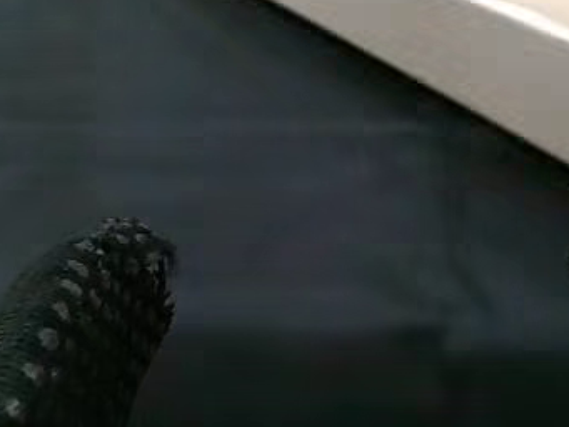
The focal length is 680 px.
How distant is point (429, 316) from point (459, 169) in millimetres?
53

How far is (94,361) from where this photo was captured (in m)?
0.076

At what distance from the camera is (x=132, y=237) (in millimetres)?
93

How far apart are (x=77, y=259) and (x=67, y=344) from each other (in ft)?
0.044

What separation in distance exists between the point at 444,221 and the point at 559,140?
0.042 m

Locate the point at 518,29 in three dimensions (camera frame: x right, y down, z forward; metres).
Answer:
(0.058, -0.046, 0.164)

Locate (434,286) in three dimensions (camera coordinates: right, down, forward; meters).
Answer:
(0.041, 0.020, 0.184)

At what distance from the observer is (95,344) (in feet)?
0.253

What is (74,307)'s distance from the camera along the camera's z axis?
7.5 cm

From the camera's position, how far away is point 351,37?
21.1 centimetres

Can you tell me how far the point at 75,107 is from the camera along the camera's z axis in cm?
25.3

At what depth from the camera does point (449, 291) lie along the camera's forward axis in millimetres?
183

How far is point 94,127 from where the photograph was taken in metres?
0.244

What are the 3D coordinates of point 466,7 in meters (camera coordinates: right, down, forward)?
(0.048, -0.055, 0.176)

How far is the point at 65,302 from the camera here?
7.4cm
